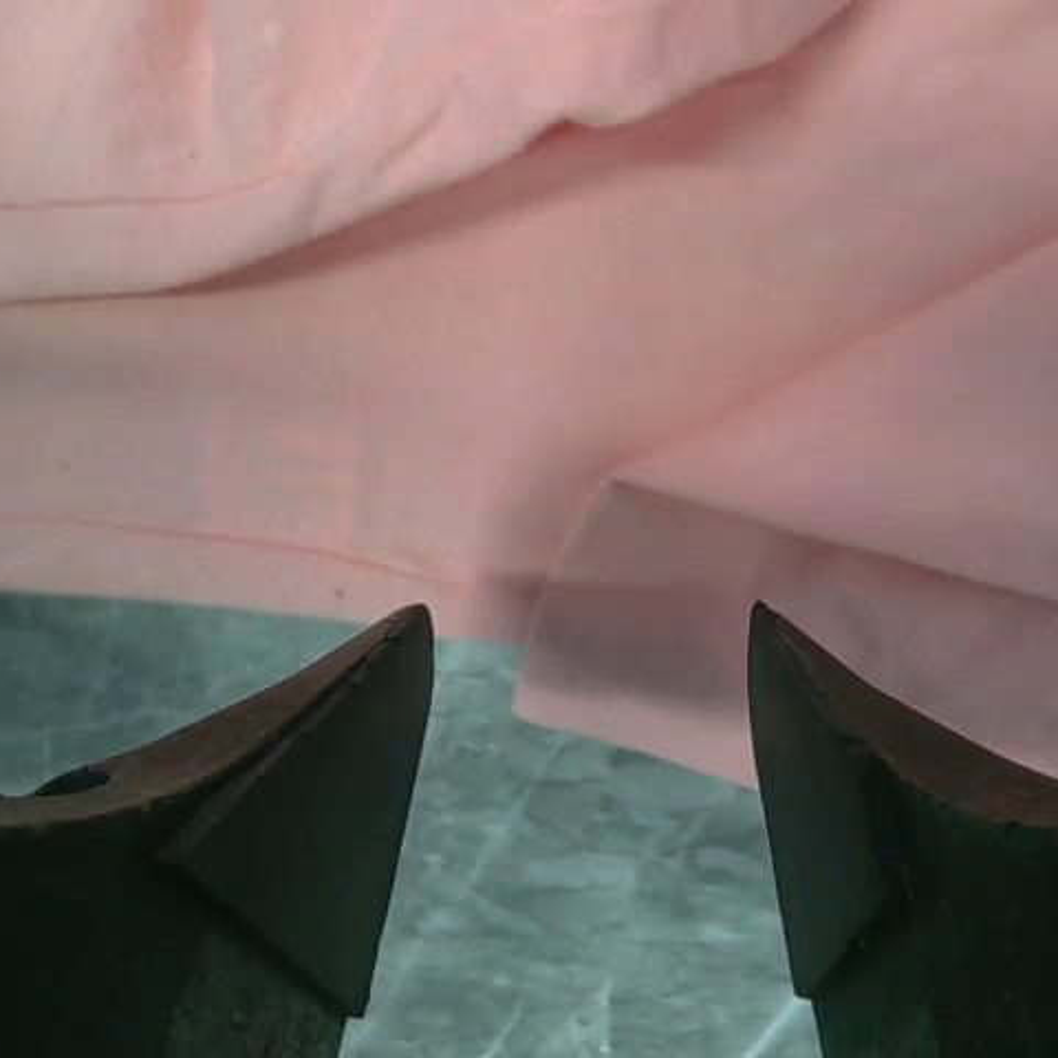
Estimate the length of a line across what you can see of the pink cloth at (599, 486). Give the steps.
Real span ≈ 12.6 cm
Edges: (599, 60), (599, 735)
Apparent span = 735 − 60 = 675 px
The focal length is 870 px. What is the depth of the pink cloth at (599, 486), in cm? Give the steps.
Depth = focal length × real span / apparent span = 870 × 12.6 / 675 = 16.2 cm
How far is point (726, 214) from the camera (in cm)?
14.6
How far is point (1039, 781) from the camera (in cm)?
7.8
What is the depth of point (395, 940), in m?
0.211
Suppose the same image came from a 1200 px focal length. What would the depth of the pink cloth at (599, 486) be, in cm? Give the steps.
Depth = focal length × real span / apparent span = 1200 × 12.6 / 675 = 22.4 cm
